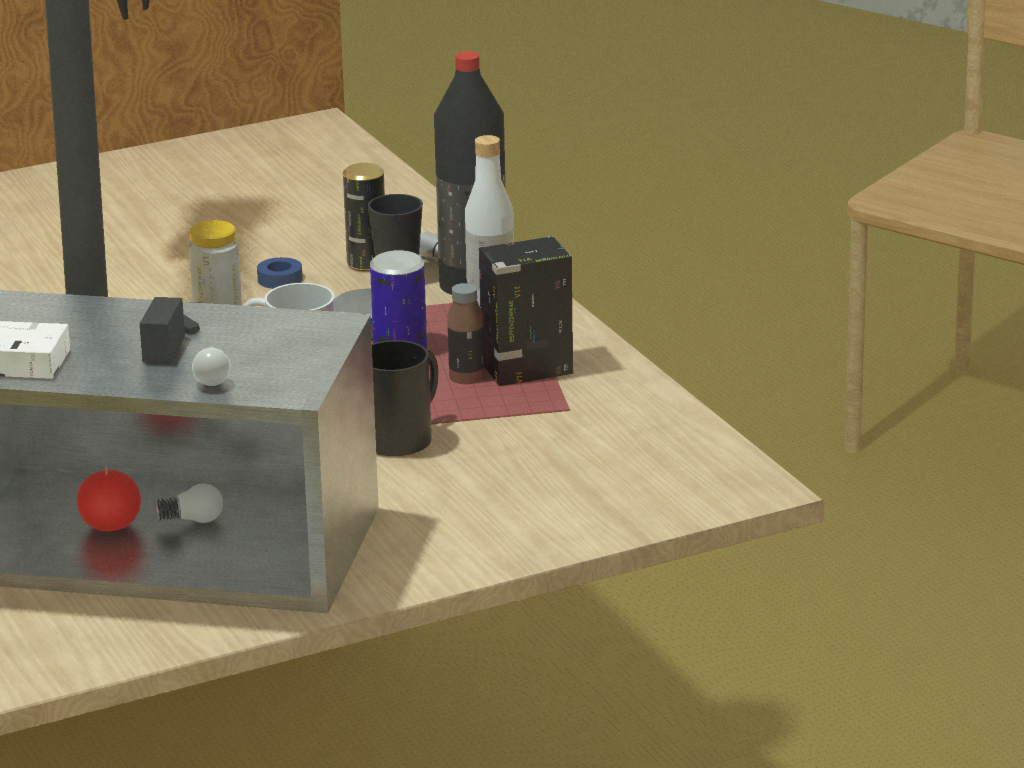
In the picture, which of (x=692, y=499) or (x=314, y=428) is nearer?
(x=314, y=428)

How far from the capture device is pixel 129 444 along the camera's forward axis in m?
3.71

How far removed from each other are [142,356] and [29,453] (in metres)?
0.32

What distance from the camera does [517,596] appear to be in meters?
3.55

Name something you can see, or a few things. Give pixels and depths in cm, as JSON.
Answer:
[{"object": "bulb", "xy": [191, 505], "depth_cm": 360.5}, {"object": "cup", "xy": [396, 223], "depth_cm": 416.7}]

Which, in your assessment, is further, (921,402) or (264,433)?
(921,402)

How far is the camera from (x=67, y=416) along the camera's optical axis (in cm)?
371.2

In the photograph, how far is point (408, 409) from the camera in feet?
12.38

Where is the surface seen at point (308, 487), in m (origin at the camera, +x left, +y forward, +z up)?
(0.211, 3.417, -0.107)

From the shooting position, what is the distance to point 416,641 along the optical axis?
16.775ft

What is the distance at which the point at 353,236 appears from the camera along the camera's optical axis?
4252 millimetres

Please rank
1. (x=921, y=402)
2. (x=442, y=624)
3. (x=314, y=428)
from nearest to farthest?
(x=314, y=428), (x=442, y=624), (x=921, y=402)

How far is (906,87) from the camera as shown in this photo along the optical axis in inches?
283.88

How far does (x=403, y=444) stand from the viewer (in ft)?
12.44

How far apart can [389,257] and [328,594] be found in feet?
2.13

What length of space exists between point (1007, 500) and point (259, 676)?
51.98 inches

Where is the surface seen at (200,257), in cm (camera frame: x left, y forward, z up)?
(38.0, 401.8, 15.4)

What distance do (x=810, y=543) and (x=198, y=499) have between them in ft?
6.42
